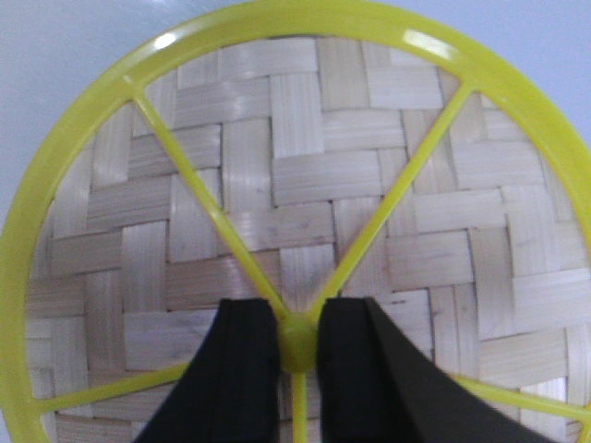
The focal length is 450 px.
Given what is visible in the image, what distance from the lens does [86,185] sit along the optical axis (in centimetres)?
14.8

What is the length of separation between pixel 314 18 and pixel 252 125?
44mm

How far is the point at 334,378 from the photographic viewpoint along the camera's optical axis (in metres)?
0.089

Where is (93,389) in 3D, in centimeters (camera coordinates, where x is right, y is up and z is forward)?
(-5.9, -5.3, 13.6)

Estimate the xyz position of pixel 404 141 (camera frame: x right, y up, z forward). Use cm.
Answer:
(3.6, 2.2, 14.7)

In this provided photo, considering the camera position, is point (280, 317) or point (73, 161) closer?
point (280, 317)

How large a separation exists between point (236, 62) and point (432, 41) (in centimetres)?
6.7

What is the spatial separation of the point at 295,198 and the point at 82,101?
0.079 meters

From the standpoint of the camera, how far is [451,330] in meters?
0.135

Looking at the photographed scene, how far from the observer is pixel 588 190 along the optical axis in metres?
0.149

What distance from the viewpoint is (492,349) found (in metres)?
0.134

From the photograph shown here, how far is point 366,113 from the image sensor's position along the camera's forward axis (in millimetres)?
149

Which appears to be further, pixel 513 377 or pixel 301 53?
pixel 301 53

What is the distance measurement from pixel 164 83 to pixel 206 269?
2.62 inches

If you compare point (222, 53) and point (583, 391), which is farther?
point (222, 53)

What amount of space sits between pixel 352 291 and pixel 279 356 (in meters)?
0.040

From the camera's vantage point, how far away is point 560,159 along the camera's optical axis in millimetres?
151

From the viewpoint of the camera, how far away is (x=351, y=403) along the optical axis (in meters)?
0.083

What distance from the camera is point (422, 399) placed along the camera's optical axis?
0.074 m

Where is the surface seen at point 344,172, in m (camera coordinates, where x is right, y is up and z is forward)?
(0.016, 0.012, 0.142)

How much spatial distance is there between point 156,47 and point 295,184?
68mm
